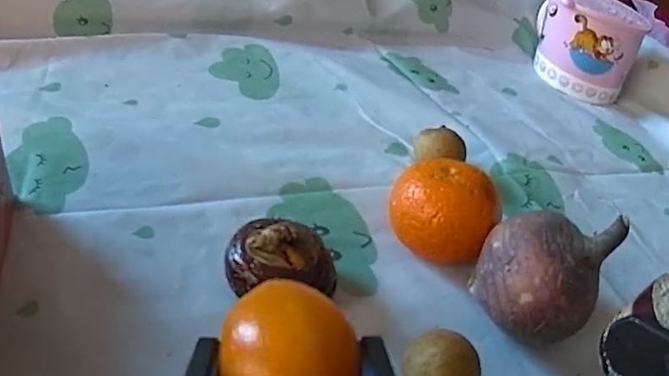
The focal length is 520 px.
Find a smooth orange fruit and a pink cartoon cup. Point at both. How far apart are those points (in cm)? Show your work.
Smooth orange fruit: pixel (287, 347), depth ≈ 10.4 cm
Pink cartoon cup: pixel (590, 33), depth ≈ 34.9 cm
Offset in the image plane ≈ 30.1 cm
Depth offset = 34.9 − 10.4 = 24.5 cm
Straight-line distance = √(offset in the image plane² + depth offset²) = √(30.1² + 24.5²) = 38.8 cm
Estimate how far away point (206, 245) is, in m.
0.197
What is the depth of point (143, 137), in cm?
24.6
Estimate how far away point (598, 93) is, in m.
0.380
